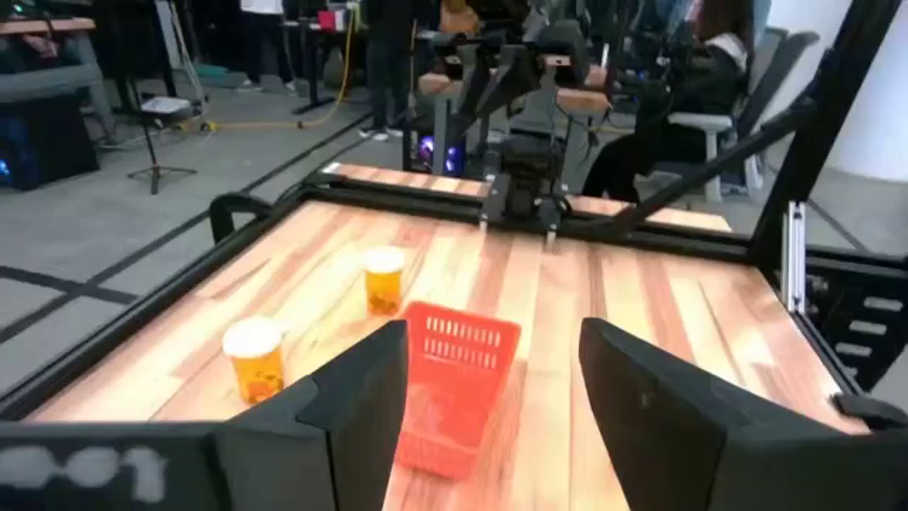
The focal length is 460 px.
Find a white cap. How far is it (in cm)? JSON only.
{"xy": [253, 335], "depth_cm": 38.6}
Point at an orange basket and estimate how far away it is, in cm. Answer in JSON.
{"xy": [461, 342], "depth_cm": 45.9}
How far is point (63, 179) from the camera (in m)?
2.79
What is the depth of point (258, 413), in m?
0.06
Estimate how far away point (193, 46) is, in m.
4.48
